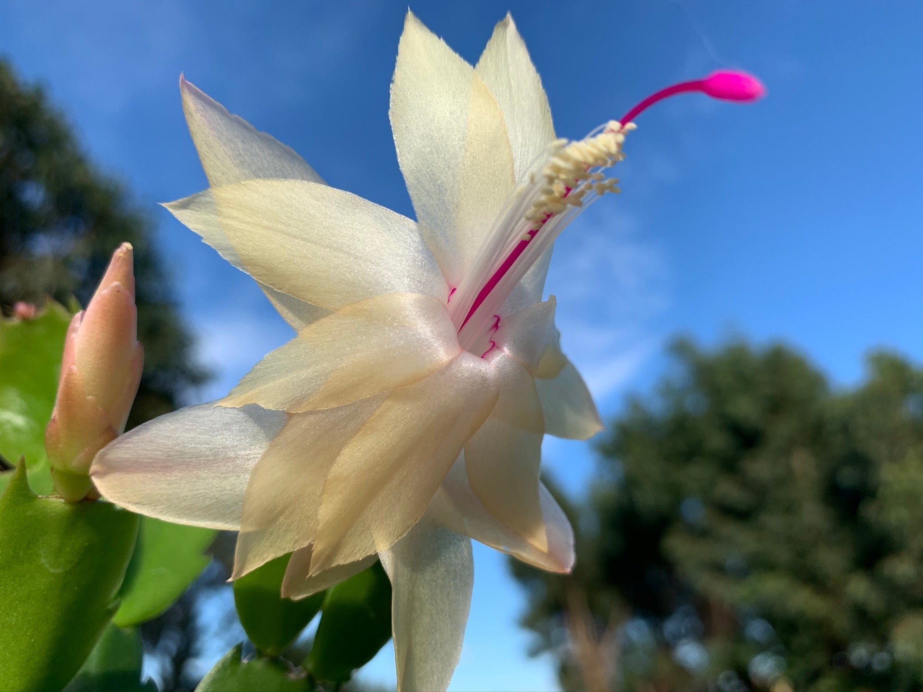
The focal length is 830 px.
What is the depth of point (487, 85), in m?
0.108
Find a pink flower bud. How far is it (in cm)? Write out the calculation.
Location: (95, 377)
Endpoints: (66, 497), (130, 244)
Span in the image = √((130 − 66)² + (497 − 244)²) = 261 px
Actual span ≈ 2.9 cm
Distance from the camera = focal length × actual span / span in the image = 830 × 2.9 / 261 = 9.2 cm
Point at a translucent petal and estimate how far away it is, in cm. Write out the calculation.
Location: (312, 241)
Endpoints: (165, 205), (439, 274)
Span in the image = √((439 − 165)² + (274 − 205)²) = 283 px
Actual span ≈ 3.2 cm
Distance from the camera = focal length × actual span / span in the image = 830 × 3.2 / 283 = 9.4 cm
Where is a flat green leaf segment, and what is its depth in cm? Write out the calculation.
Location: (352, 625)
Endpoints: (324, 679), (381, 566)
Span in the image = √((381 − 324)² + (679 − 566)²) = 127 px
Actual span ≈ 1.7 cm
Distance from the camera = focal length × actual span / span in the image = 830 × 1.7 / 127 = 11.1 cm
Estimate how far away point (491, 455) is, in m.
0.096
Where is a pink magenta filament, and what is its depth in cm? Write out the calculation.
Location: (708, 87)
Endpoints: (462, 325), (733, 70)
Span in the image = √((733 − 462)² + (325 − 70)²) = 372 px
Actual span ≈ 4.9 cm
Distance from the camera = focal length × actual span / span in the image = 830 × 4.9 / 372 = 10.9 cm
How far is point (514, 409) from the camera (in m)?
0.095
